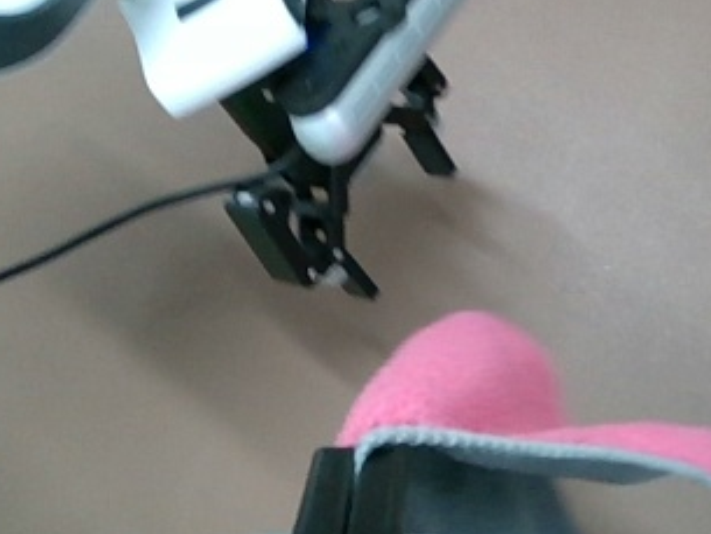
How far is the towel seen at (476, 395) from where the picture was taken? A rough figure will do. 21cm.
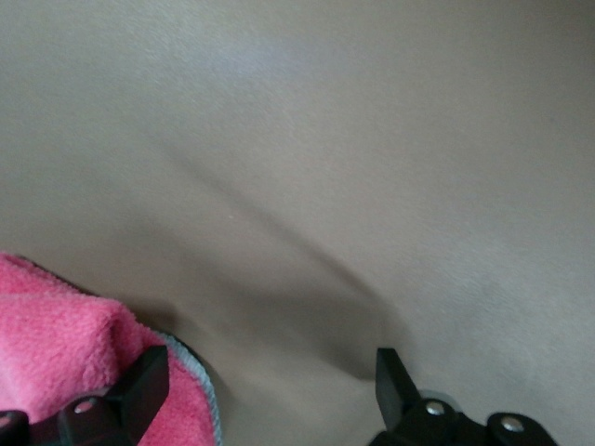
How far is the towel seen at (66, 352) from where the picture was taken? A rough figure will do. 11cm.
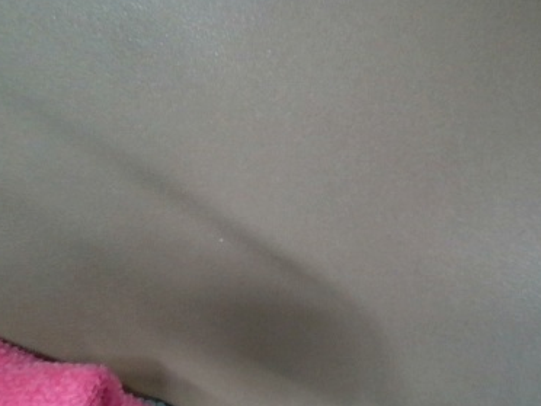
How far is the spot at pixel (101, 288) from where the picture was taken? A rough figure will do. 18cm.
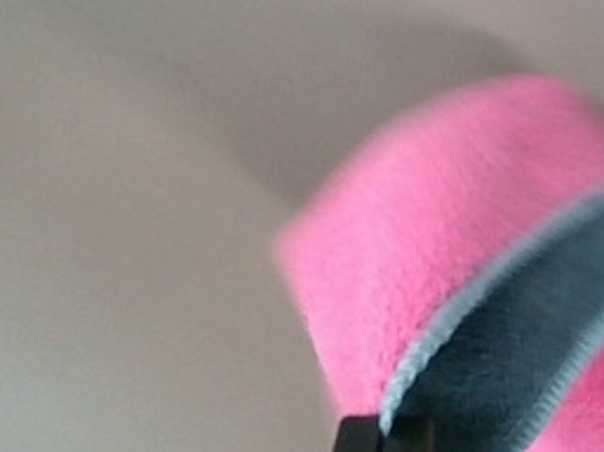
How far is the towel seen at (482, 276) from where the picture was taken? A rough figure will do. 21cm.
